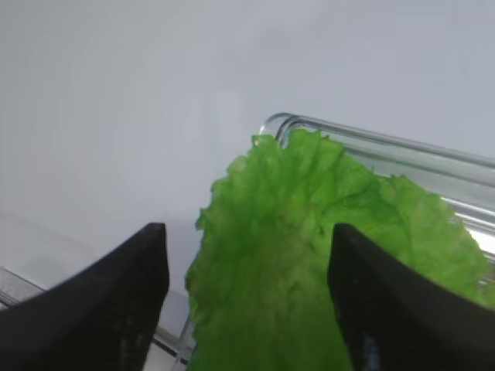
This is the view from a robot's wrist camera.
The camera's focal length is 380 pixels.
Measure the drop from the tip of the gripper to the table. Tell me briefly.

The tips are 10.4cm up.

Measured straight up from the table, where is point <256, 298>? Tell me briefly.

It's 7.7cm up.

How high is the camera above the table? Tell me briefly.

It's 21.7cm up.

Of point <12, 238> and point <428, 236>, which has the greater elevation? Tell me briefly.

Point <428, 236> is higher.

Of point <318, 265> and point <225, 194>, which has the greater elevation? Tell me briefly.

Point <225, 194> is higher.

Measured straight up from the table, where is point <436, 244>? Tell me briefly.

Its height is 3.6cm.

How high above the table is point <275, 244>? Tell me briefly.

Its height is 7.2cm.

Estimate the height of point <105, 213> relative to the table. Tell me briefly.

It's 0.0cm up.

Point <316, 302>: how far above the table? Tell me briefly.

It's 5.1cm up.

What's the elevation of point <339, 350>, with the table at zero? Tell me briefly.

Its height is 5.0cm.

